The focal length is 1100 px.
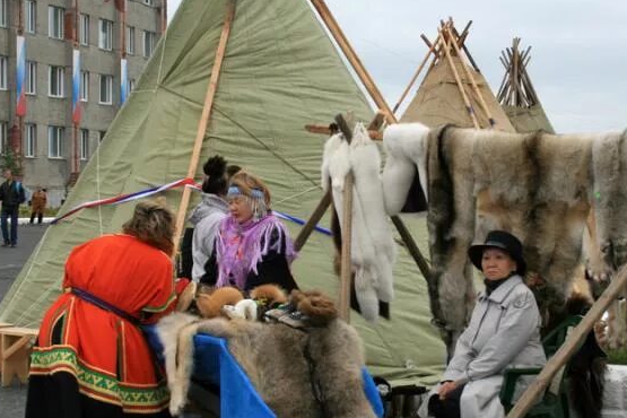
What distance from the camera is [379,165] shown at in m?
6.36

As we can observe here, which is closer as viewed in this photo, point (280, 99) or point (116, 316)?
point (116, 316)

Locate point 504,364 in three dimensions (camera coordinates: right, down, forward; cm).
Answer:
(99, 80, 564)

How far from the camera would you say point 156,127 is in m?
9.33

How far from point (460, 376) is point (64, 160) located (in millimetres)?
44840

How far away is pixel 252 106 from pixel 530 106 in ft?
46.7

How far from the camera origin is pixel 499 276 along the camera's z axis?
5.72 meters

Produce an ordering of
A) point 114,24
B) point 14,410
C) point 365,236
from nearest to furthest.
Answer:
point 365,236 < point 14,410 < point 114,24

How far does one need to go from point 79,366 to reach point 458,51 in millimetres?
14699

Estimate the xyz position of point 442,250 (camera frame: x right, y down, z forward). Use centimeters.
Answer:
(73, 23, 617)

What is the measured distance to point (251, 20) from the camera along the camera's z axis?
376 inches

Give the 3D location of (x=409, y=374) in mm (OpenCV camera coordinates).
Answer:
(741, 1278, 8425)

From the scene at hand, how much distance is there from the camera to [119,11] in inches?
2049

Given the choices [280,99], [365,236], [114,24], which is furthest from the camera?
[114,24]

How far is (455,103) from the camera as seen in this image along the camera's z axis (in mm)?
18290

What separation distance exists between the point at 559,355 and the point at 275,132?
4411 mm

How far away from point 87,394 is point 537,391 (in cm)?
221

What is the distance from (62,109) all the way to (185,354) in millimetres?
44911

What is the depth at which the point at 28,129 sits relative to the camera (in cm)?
4694

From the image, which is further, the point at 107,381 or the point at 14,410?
the point at 14,410

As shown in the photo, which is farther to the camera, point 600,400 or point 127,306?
point 600,400

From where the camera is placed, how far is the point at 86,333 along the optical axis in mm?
5522

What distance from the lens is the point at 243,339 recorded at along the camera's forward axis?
525cm
